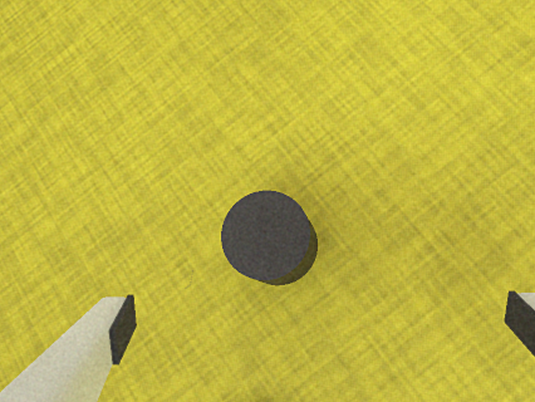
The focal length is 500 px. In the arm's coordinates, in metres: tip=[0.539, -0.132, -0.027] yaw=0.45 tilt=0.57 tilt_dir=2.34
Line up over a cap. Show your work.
Cap: pixel (269, 238)
Where the gripper would land: (338, 312)
Offset right in the picture ≈ -0.021 m
Offset up in the picture ≈ 0.025 m
Picture right, in the arm's axes = (cos(yaw), sin(yaw)) = (cos(0.45), sin(0.45)) = (0.900, 0.435)
Picture up, in the arm's axes = (-sin(yaw), cos(yaw)) = (-0.435, 0.900)
Move = offset right · picture right + offset up · picture up = -0.021 · (0.900, 0.435) + 0.025 · (-0.435, 0.900) = (-0.030, 0.013) m
Goal = tip + move = (0.539, -0.132) + (-0.030, 0.013) = (0.509, -0.119) m
Length of the move = √((-0.030)² + 0.013²) = 0.033 m
Lined up to begin with (within 0.02 m)? 0.033 ≥ 0.02, so no
